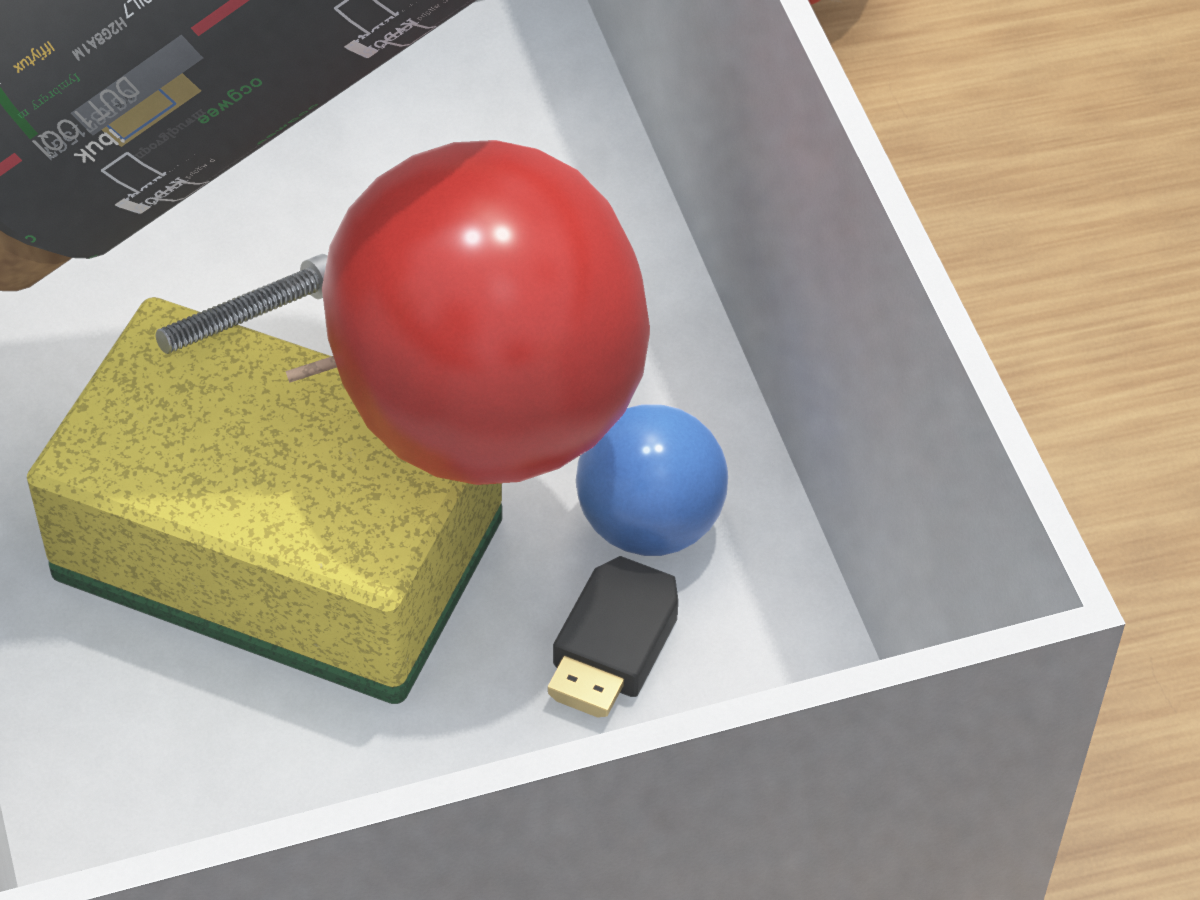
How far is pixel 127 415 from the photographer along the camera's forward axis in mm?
599

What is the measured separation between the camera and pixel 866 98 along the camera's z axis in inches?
28.20

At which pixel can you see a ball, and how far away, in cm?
(653, 481), 60.1 cm

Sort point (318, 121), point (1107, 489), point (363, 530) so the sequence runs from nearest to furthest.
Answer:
1. point (363, 530)
2. point (1107, 489)
3. point (318, 121)

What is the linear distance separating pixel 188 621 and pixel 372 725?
0.155 feet

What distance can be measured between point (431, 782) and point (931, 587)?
0.143 m

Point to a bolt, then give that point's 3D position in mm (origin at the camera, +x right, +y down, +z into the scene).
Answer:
(245,306), at (-78, -31, 612)

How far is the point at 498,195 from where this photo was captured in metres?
0.544

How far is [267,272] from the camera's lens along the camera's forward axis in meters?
0.674

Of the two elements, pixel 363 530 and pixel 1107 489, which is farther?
pixel 1107 489

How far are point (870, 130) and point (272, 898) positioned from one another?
0.193m

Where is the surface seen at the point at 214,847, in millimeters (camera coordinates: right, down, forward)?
(-62, 64, 448)

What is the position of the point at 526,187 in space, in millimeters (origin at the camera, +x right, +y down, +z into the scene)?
(-14, -51, 547)

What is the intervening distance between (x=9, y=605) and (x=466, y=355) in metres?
0.140

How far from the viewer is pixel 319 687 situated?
1.981ft

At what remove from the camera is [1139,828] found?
589 millimetres

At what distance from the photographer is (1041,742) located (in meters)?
0.501

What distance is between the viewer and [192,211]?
686 mm

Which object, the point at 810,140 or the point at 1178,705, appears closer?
the point at 810,140
